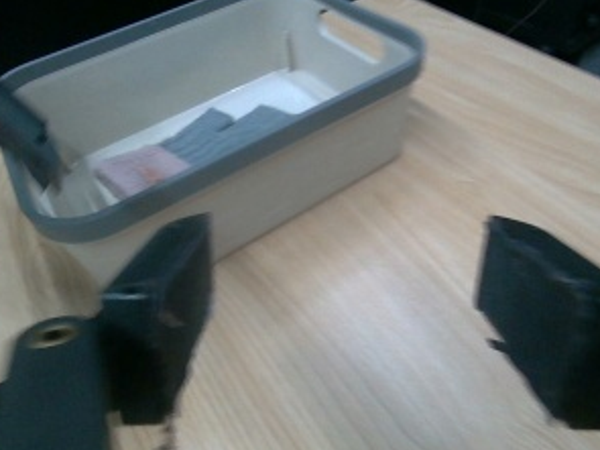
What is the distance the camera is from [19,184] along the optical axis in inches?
9.40

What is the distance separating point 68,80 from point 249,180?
0.191 meters

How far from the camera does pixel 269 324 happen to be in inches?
10.52

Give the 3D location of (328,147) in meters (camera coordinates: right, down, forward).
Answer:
(0.018, -0.050, 0.286)

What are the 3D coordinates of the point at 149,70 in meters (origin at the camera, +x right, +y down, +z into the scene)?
(-0.127, -0.131, 0.374)

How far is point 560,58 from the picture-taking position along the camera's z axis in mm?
1403

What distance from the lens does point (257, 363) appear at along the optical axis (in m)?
0.252

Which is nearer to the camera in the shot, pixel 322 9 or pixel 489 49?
pixel 322 9

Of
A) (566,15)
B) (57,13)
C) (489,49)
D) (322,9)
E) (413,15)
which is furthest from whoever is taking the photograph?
(566,15)

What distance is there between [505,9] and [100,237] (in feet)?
4.872

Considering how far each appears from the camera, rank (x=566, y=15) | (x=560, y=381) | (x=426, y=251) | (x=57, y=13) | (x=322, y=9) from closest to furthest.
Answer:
1. (x=560, y=381)
2. (x=426, y=251)
3. (x=322, y=9)
4. (x=57, y=13)
5. (x=566, y=15)

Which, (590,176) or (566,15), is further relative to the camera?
(566,15)

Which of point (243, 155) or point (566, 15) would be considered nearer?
point (243, 155)

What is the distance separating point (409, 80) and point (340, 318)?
158 millimetres

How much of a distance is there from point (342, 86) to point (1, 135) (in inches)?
11.87

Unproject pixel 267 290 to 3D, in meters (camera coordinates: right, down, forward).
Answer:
(-0.021, 0.042, 0.284)

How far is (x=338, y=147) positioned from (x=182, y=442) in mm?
196

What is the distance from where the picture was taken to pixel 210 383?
247mm

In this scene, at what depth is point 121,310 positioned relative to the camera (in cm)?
6.8

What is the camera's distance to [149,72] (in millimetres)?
374

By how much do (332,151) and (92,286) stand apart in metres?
0.185

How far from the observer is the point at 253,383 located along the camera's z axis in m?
0.245

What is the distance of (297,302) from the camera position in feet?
0.905
